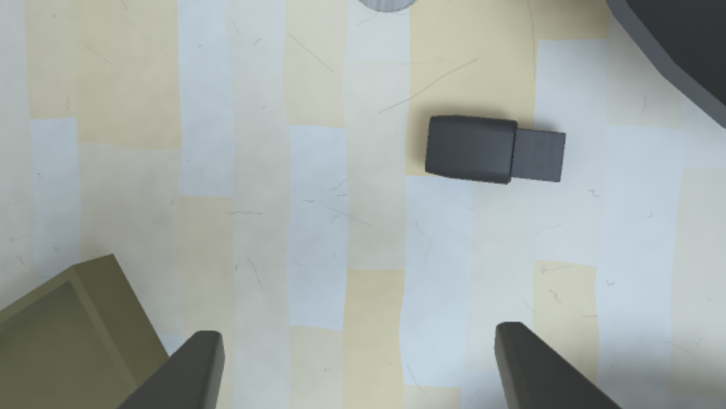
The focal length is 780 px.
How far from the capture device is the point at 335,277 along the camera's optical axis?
0.703ft

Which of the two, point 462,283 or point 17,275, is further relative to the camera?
point 17,275

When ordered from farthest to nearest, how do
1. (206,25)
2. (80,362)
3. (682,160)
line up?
(80,362) → (206,25) → (682,160)

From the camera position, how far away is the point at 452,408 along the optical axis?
0.209 metres

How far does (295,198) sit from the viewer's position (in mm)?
215

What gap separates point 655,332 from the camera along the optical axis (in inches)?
7.59

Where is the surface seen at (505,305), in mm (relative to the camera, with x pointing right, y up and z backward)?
(37, -26, -202)

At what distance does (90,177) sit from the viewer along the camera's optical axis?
23.2 cm

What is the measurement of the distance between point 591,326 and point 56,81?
168 millimetres

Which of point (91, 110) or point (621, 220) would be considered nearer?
point (621, 220)

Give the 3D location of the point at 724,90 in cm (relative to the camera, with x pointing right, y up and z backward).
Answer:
(6.7, 2.1, -14.4)

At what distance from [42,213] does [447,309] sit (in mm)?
127

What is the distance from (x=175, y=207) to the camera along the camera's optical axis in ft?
0.740

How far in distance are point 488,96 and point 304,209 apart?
5.9 centimetres

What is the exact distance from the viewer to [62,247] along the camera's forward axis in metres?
0.238

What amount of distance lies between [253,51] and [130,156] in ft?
0.161

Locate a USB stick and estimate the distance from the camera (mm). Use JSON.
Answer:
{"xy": [492, 150], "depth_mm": 189}

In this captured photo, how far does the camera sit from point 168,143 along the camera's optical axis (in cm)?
22.4
